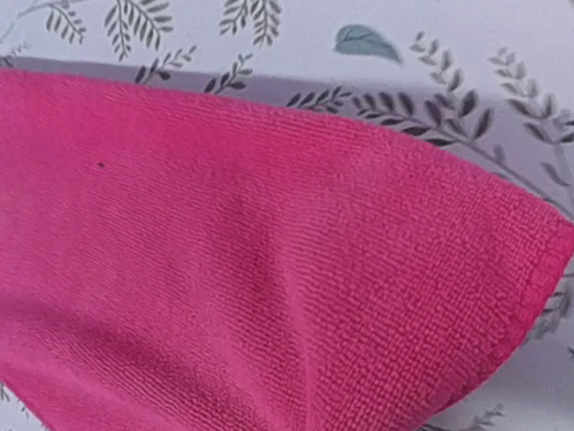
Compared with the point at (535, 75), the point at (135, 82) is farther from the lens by 48 millimeters.
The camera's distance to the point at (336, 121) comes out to 125 millimeters.
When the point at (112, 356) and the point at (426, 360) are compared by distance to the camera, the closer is the point at (426, 360).
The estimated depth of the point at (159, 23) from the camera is 164 millimeters.
